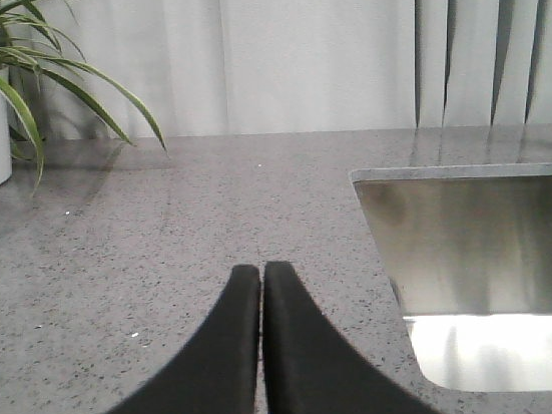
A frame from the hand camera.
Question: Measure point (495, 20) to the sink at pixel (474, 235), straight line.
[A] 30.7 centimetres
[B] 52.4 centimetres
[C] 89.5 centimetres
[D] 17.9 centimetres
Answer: [A] 30.7 centimetres

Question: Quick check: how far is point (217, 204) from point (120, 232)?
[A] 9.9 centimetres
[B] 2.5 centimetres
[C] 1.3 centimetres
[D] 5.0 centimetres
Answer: [A] 9.9 centimetres

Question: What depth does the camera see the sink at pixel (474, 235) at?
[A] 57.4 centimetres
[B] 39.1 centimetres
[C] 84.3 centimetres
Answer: [A] 57.4 centimetres

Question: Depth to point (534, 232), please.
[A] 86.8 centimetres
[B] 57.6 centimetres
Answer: [B] 57.6 centimetres

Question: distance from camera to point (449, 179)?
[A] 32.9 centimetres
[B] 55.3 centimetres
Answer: [B] 55.3 centimetres

